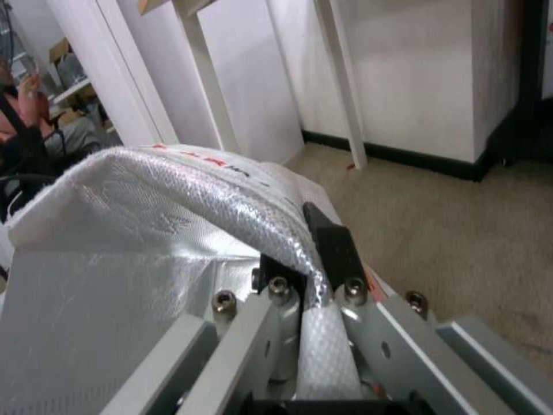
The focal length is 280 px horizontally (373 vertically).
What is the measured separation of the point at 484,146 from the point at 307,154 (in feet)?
2.670

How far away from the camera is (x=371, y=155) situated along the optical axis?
123.3 centimetres

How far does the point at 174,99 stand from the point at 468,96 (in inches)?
41.96

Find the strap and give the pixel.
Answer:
(328, 351)

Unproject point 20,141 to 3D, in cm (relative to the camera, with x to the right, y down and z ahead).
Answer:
(-156.1, -30.9, 167.1)

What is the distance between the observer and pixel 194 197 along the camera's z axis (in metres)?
0.120

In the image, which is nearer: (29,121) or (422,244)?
(422,244)

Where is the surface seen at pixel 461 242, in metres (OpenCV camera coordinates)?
(0.511, 0.070, 0.771)

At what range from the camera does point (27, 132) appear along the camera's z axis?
5.612ft

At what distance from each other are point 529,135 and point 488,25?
28.3 cm

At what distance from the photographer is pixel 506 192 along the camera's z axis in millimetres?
821

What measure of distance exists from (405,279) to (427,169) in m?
0.415

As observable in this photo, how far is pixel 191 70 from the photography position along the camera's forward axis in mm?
1190

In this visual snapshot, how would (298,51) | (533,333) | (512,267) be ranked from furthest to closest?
1. (298,51)
2. (512,267)
3. (533,333)

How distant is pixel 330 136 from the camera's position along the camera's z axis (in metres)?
1.435

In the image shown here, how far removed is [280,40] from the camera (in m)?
1.415

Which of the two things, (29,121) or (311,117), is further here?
(29,121)

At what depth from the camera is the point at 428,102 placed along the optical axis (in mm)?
912
